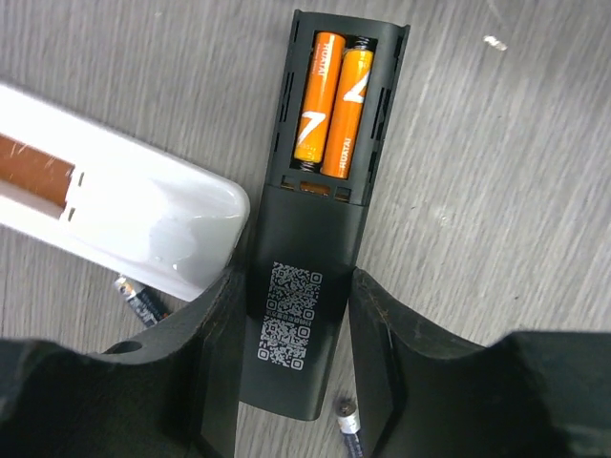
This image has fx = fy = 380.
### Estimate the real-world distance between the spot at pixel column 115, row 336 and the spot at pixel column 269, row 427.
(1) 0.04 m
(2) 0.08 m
2

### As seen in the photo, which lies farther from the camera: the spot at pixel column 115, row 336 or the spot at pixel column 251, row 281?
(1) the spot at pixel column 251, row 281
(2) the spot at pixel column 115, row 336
2

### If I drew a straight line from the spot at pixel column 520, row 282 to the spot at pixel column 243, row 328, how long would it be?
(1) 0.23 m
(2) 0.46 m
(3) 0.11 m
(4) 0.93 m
3

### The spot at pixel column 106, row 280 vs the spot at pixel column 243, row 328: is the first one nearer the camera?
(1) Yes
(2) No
2

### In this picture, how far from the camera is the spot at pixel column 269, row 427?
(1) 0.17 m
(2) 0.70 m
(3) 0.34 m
1

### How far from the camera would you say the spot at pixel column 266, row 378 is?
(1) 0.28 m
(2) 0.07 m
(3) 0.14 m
3

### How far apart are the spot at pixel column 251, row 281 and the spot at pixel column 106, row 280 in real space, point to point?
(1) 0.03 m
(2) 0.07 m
2

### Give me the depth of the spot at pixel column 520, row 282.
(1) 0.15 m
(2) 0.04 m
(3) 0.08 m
1

